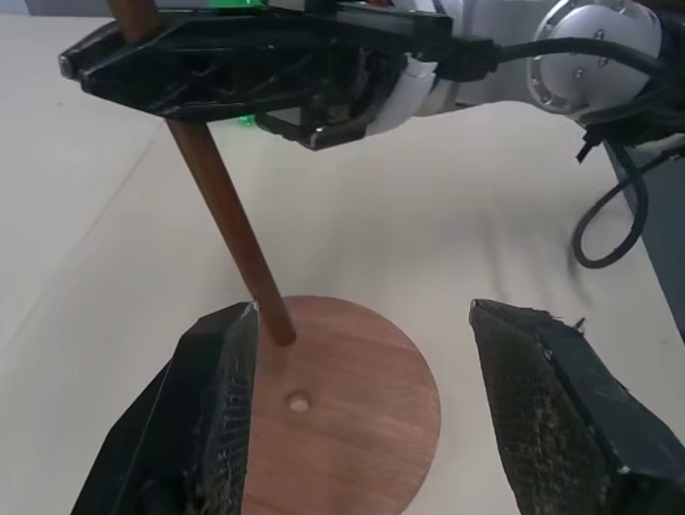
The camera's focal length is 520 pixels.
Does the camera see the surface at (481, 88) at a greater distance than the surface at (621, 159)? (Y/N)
N
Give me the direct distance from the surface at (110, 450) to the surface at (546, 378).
~5.8cm
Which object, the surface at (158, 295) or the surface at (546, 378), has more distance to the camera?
the surface at (158, 295)
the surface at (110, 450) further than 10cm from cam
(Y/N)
N
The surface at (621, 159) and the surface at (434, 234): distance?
~12.3cm
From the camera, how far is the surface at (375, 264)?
~34.8cm
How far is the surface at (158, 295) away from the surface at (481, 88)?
~23.1cm
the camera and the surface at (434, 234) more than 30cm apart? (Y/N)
Y
